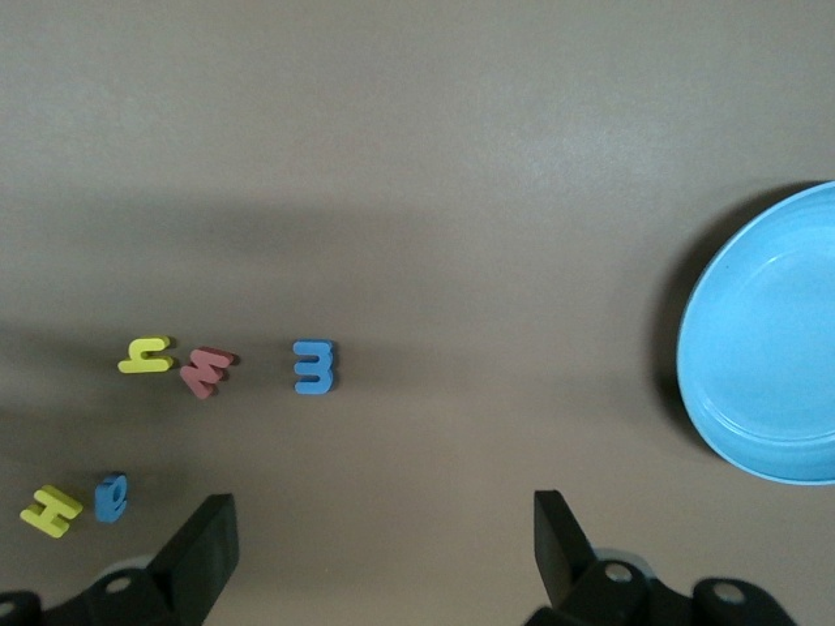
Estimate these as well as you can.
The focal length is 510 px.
[request] Straight-line distance, gripper fingertips to the light blue plate @ <758, 325>?
A) 136 mm
B) 286 mm
[reply] B)
